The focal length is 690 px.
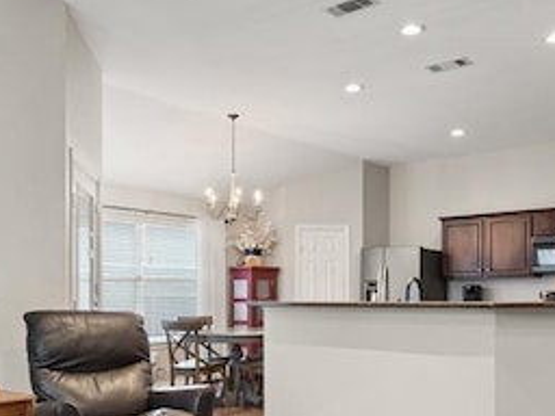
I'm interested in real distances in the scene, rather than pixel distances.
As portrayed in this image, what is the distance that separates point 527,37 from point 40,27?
10.5 ft

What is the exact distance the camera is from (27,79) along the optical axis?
13.2 feet

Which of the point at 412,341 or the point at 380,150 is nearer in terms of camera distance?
the point at 412,341

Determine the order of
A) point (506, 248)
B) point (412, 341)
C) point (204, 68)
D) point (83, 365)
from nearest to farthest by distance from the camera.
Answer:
point (83, 365) < point (412, 341) < point (204, 68) < point (506, 248)

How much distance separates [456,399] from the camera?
4.18 m

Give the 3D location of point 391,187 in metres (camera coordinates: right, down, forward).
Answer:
(1.51, -0.24, 9.35)

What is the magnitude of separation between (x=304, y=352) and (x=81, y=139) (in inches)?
86.1

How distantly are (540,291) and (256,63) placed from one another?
182 inches

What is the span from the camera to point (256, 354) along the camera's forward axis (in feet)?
23.0

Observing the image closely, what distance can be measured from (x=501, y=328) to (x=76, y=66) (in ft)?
10.5

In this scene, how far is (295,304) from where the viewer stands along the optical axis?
5.11 metres

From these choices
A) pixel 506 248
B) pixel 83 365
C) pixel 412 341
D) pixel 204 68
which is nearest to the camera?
pixel 83 365

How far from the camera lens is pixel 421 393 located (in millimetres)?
4345

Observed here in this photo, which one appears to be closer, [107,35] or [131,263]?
[107,35]

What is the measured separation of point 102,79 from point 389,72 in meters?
2.29

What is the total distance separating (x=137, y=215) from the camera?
8.95 meters

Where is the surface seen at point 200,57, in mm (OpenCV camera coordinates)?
(-572, -1086, 5241)

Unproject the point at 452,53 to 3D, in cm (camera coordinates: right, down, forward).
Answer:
(126, -110, 523)

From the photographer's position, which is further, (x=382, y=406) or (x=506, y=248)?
(x=506, y=248)

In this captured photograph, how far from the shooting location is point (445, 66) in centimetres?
552

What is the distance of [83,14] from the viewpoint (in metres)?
4.41

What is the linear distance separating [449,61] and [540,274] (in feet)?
11.6

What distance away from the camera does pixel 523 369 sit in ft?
13.3
